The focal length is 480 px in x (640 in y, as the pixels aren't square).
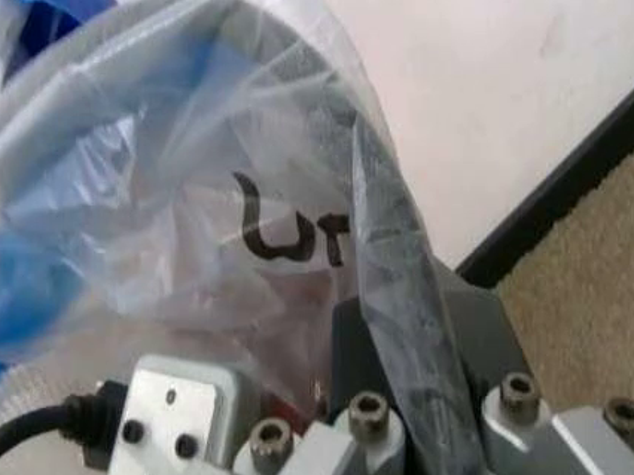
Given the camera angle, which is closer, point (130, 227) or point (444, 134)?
point (130, 227)

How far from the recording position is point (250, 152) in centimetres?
12.8

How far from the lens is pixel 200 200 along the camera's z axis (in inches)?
5.58

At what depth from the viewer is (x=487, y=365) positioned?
9.6 cm

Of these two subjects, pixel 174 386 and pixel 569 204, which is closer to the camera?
pixel 174 386

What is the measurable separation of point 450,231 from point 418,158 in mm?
80

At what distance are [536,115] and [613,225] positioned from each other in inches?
4.85

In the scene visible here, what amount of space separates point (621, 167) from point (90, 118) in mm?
545

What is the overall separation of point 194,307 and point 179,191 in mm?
28

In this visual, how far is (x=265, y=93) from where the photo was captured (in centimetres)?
11.7

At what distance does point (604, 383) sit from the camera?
1.385ft

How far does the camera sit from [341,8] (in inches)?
15.67

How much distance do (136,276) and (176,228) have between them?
18 millimetres

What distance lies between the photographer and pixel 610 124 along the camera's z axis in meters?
0.492

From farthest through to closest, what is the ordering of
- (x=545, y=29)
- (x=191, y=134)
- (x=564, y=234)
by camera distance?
(x=564, y=234) > (x=545, y=29) > (x=191, y=134)

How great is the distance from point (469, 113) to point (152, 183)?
0.380 metres

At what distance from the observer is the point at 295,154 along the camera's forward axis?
121 mm

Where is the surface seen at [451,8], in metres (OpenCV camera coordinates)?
(0.116, -0.147, 0.417)

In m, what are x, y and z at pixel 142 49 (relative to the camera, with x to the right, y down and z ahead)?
(-0.043, -0.035, 0.125)

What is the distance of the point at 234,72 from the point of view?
0.121m

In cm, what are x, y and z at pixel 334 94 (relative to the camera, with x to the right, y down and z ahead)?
(0.4, -2.3, 10.7)

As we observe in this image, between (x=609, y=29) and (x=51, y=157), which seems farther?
(x=609, y=29)

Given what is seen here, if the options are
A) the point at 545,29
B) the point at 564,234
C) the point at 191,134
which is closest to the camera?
the point at 191,134
